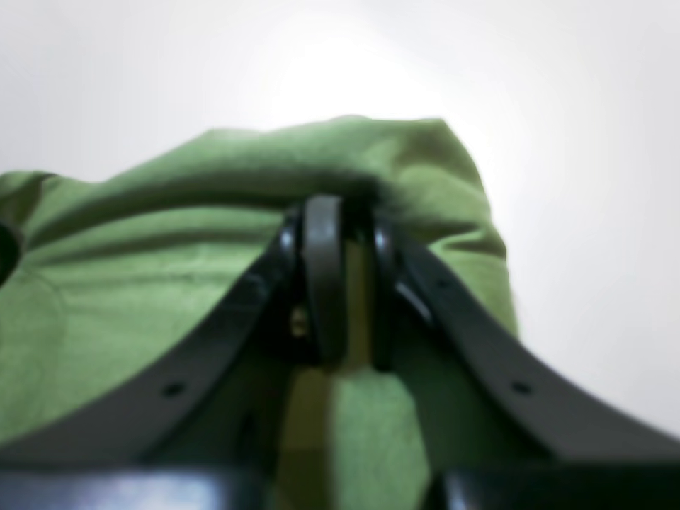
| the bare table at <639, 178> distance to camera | 11.6 cm. |
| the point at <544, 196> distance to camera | 12.2 cm. |
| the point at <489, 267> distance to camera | 11.7 cm. |
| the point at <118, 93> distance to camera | 18.7 cm. |
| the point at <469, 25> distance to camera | 14.5 cm. |
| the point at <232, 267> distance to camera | 13.8 cm. |
